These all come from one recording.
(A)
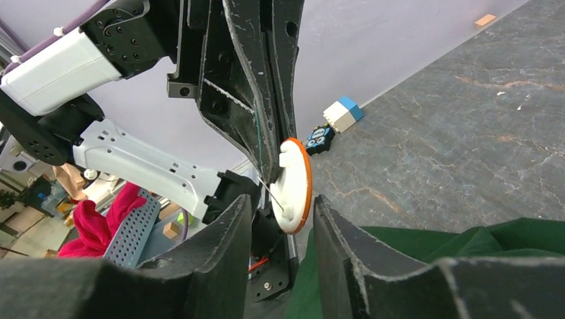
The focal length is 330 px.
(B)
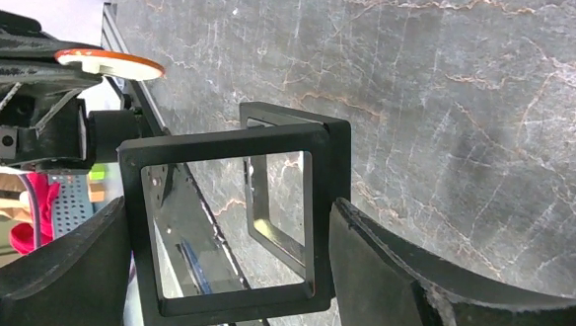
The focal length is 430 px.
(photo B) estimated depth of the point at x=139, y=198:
13.3 cm
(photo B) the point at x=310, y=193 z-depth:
14.9 cm
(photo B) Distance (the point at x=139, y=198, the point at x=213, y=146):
2.9 cm
